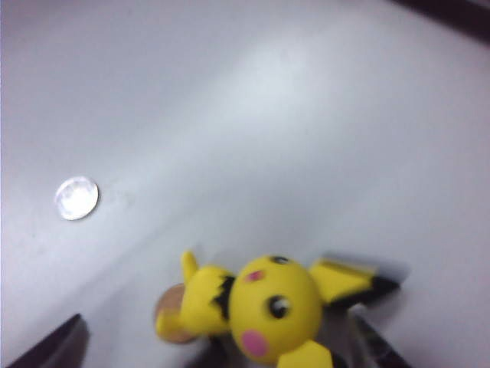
(1) In the gripper's own frame, what is the left/right and up/down move toward the yellow doll at <264, 307>? Answer in cm.
Solution: right 1.3cm, then up 0.0cm
(2) The brass-coloured coin at <171, 299>, relative to the gripper: left side or right side?
Solution: left
(3) Estimate how much forward motion is left before the fingertips come level with the brass-coloured coin at <171, 299>. Answer in cm.
Solution: 2.5cm
